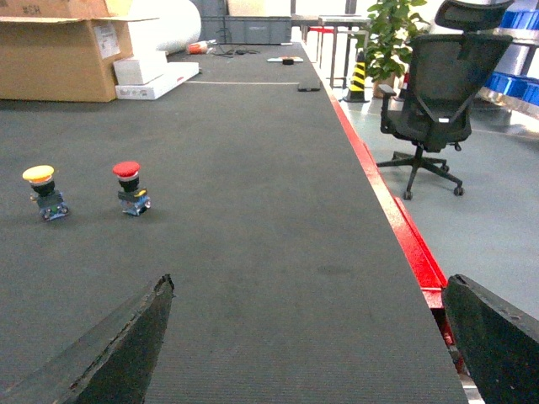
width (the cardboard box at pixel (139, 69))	10.1 centimetres
